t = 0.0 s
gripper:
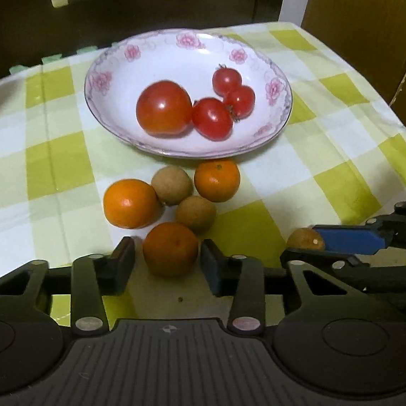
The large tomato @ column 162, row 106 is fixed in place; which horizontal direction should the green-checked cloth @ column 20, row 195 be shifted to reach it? right
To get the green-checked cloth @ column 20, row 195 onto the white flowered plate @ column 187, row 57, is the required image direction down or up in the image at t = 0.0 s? up
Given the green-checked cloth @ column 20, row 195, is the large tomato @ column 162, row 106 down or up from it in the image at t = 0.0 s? up
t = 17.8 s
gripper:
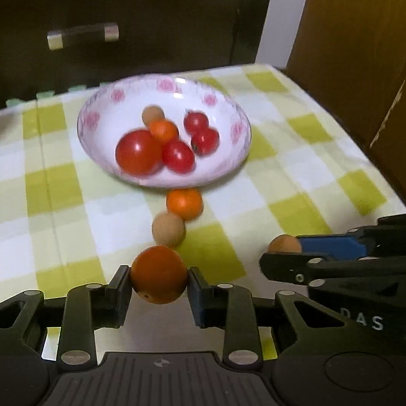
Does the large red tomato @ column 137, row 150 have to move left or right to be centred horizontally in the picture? right
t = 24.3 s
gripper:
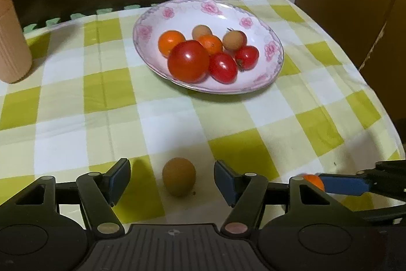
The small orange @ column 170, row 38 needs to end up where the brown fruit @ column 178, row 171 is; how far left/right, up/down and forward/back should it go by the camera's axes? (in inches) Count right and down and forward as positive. (0.3, 4.8, -2.5)
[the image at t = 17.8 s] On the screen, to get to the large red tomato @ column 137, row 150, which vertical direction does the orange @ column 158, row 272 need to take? up
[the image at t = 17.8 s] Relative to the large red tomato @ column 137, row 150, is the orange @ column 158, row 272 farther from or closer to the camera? closer
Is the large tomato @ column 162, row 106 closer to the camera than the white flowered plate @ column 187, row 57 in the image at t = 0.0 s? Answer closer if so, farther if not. closer
